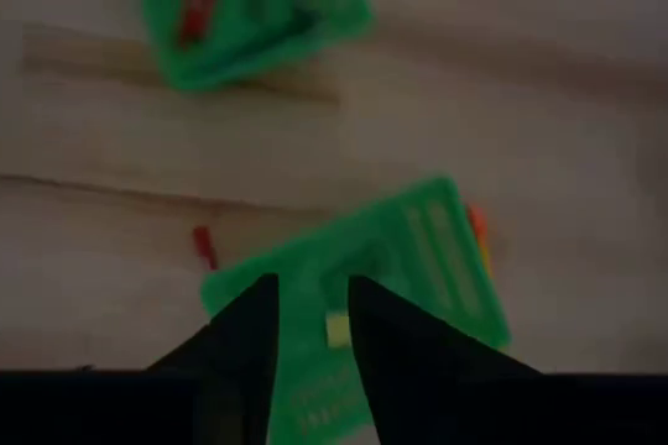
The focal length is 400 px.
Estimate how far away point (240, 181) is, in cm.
26.6
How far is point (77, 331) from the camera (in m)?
0.26
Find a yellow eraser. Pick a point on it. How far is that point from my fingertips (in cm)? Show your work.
Where the fingertips would meet: pixel (319, 296), depth ≈ 11.0 cm
Yellow eraser: pixel (338, 333), depth ≈ 27.2 cm
Ahead = object depth − fingertip depth = 27.2 − 11.0 = 16.2 cm
Right of the fingertips ≈ 2.8 cm
Down from the fingertips ≈ 5.4 cm
Total distance = √(ahead² + right² + down²) = √(16.2² + 2.8² + 5.4²) = 17.3 cm
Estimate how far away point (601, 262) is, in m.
0.31
